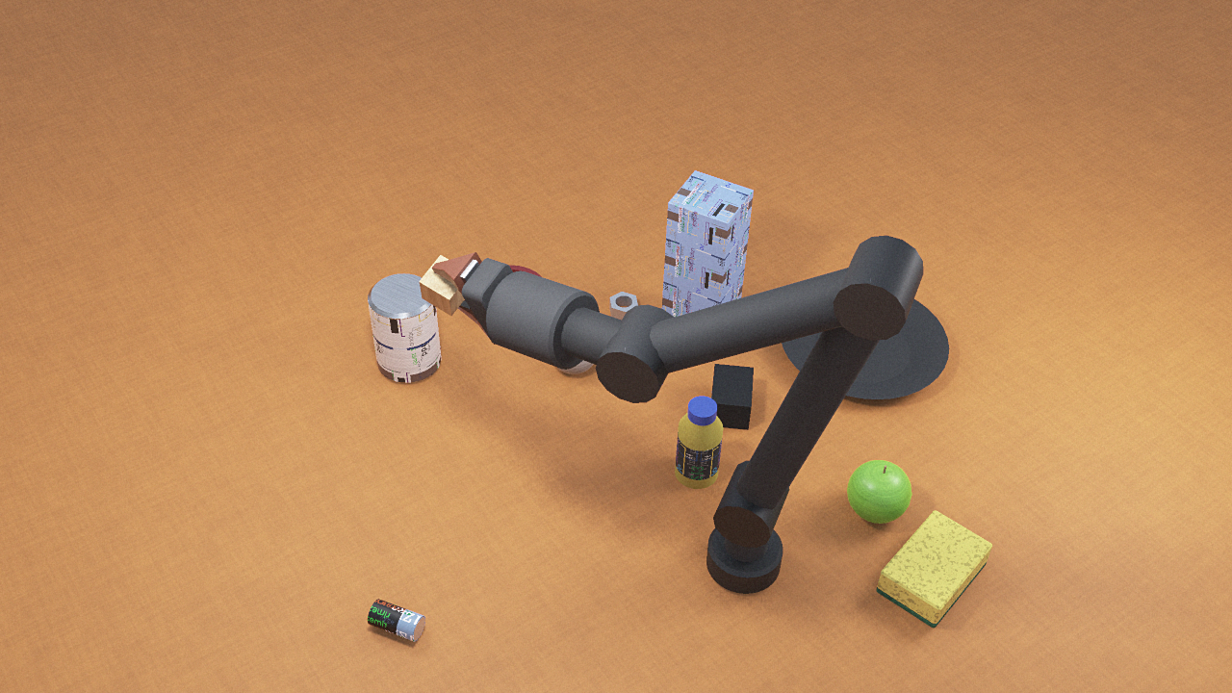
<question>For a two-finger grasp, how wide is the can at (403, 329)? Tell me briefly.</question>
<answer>About 0.07 m, judging by the image.</answer>
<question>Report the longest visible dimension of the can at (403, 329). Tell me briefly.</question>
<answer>around 0.13 m</answer>
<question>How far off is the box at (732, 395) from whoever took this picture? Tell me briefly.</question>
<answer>It's roughly 1.49 m from the lens.</answer>
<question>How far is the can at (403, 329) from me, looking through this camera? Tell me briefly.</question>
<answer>1.48 m.</answer>
